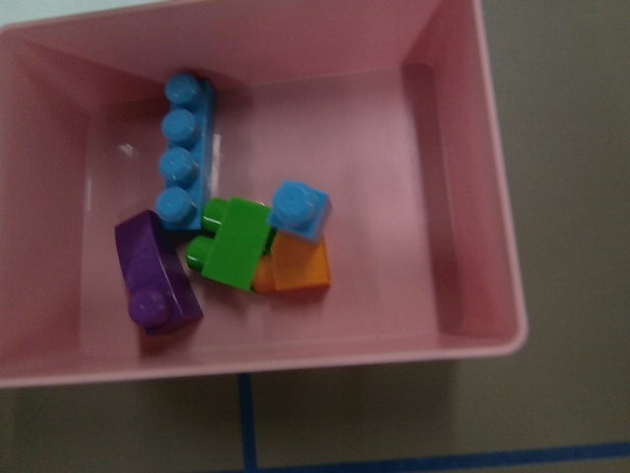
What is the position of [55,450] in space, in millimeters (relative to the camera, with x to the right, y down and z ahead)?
(-205, 170, 357)

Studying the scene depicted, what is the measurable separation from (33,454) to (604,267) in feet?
1.524

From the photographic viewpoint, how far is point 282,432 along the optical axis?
0.341 meters

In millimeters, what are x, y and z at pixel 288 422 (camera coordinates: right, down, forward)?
(-21, 141, 342)

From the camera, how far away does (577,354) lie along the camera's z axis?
33.1 cm

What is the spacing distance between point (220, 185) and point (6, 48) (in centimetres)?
18.6

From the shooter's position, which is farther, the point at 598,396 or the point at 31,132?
the point at 31,132

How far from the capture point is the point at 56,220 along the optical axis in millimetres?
366

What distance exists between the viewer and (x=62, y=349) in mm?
357

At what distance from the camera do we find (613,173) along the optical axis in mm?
353

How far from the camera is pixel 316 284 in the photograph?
337 mm

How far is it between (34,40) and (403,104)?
11.35 inches

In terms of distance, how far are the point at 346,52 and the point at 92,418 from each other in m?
0.355

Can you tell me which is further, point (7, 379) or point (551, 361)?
point (551, 361)

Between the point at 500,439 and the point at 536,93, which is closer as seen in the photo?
the point at 500,439

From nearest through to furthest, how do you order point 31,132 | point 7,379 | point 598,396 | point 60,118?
point 7,379, point 598,396, point 31,132, point 60,118

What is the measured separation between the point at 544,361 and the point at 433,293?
92 mm

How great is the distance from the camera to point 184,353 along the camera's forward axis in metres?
0.357

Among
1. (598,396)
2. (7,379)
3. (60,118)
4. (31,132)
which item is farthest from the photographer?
(60,118)

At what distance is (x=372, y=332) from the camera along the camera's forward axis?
1.136 ft

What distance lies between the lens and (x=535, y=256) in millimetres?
347

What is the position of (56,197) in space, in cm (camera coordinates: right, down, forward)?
(-21.1, -3.0, 36.9)

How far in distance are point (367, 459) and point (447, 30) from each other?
0.319 m
